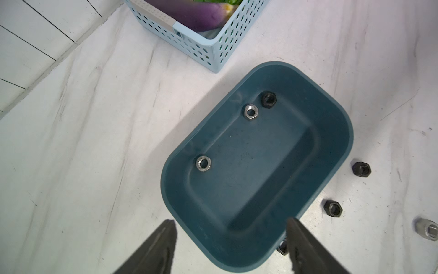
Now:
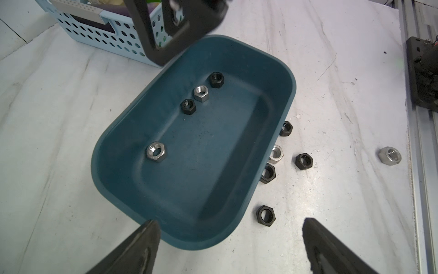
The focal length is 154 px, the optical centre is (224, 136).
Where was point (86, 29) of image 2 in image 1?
[155, 25]
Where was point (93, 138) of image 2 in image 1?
[154, 135]
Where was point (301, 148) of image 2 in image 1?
[334, 193]
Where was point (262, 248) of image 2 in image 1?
[272, 266]
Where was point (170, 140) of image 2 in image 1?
[215, 154]
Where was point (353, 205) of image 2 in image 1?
[365, 260]
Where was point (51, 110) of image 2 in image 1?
[123, 100]
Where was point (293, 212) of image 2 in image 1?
hidden
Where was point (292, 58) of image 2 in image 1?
[362, 87]
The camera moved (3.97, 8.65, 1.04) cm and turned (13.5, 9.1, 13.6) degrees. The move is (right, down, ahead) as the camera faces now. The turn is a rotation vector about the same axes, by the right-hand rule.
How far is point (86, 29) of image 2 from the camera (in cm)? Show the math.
In image 1: (155, 25)
Lens distortion: small, but non-square pixels can throw off triangulation
Estimated depth ≈ 24.8 cm
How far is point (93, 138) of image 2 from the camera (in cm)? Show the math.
In image 1: (154, 135)
Lens distortion: small
Without the rotation = (154, 135) rotated by (-13.5, -9.1, -13.6) degrees = (125, 196)
Shift in y = 196 − 138 = 58 px
Pixels from centre = 196 − 136 = 60 px
Depth = (focal length × move down − pixels from centre × move ahead) ÷ shift = (154 × 8.65 − 60 × 1.04) ÷ 58 = (1332.1 − 62.4) ÷ 58 = 1269.7 ÷ 58 = 21.9 cm
